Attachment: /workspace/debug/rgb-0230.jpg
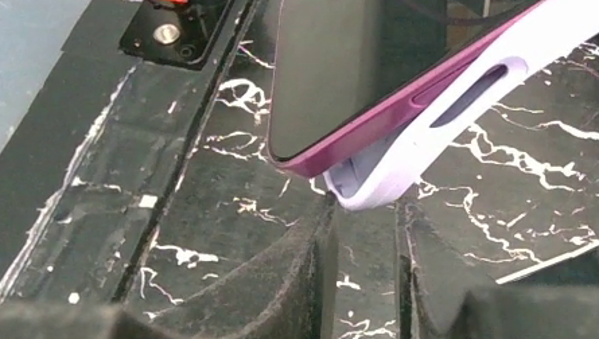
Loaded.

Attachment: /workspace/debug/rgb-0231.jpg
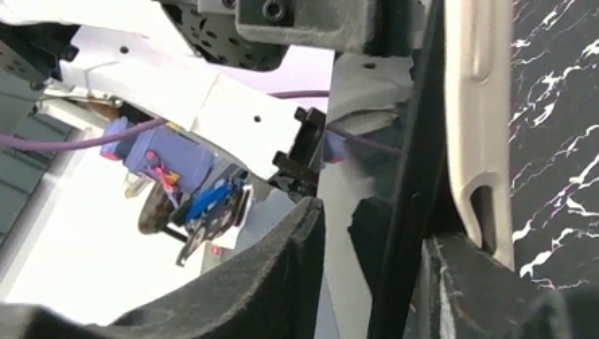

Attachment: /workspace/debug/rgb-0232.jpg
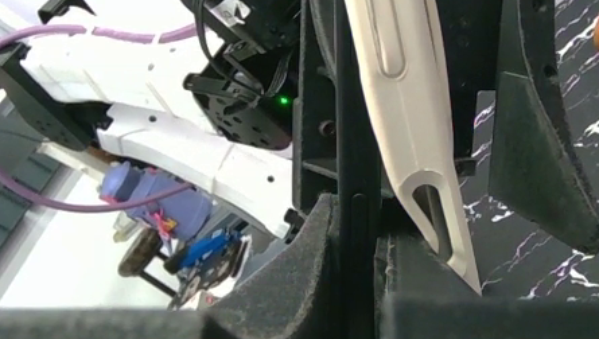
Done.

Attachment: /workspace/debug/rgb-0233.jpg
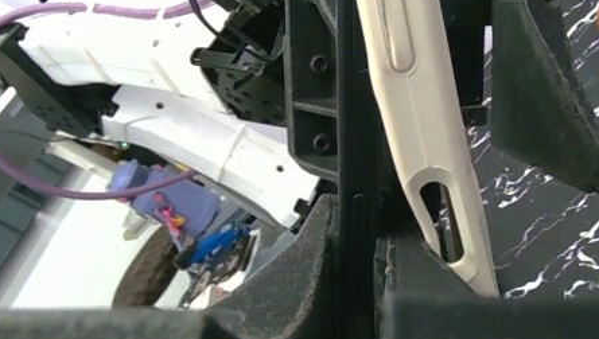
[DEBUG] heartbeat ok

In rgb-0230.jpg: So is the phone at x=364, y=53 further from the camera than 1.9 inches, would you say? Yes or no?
yes

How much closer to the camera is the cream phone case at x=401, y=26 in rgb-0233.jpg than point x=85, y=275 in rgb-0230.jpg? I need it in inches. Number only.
11.6

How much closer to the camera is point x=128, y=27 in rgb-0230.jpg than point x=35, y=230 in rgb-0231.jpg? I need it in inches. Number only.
78.2

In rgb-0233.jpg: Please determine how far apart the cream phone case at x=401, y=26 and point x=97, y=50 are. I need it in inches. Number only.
14.9

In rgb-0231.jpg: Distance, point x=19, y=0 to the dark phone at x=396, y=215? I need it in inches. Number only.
15.5

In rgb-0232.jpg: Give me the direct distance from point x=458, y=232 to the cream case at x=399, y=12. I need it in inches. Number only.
1.9

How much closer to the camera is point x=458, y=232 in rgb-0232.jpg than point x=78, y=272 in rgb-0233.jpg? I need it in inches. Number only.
92.7

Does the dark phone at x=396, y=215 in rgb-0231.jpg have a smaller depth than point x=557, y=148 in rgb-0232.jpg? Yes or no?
yes

